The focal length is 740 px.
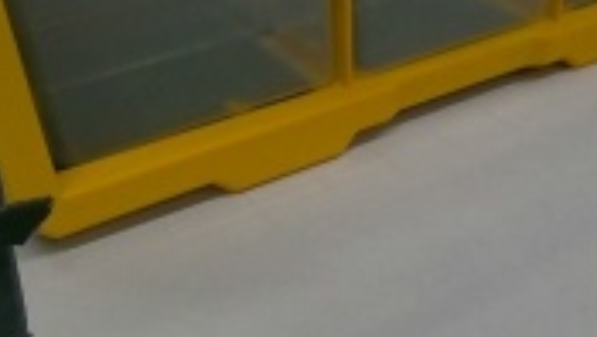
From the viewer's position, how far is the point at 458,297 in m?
0.23

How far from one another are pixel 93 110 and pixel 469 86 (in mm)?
181

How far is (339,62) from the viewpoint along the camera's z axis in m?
0.30

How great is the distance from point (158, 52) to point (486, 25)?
0.15m

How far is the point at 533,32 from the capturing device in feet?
1.12

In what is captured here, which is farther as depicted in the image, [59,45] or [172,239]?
[172,239]

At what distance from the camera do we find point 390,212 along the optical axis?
271 millimetres

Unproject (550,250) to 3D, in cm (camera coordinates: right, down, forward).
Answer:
(8.7, 2.8, 24.7)

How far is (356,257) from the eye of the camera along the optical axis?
9.84 inches

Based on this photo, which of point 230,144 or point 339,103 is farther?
point 339,103

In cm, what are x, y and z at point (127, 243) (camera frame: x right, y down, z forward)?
(-5.9, 2.7, 26.2)

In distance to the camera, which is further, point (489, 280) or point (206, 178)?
point (206, 178)

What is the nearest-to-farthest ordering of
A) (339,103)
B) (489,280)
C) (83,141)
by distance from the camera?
1. (489,280)
2. (83,141)
3. (339,103)

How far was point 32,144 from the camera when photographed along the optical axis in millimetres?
235

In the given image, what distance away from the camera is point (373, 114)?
0.31m

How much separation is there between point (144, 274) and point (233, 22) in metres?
0.09

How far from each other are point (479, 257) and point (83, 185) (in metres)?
0.14

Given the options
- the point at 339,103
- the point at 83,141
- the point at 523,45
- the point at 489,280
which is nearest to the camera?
the point at 489,280

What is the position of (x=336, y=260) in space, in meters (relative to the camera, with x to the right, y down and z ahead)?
(0.013, 0.031, 0.248)

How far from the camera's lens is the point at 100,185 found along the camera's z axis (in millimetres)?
254

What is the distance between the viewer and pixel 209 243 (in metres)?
0.26

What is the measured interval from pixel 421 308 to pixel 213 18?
0.12 metres

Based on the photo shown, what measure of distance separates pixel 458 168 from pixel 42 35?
0.522 feet
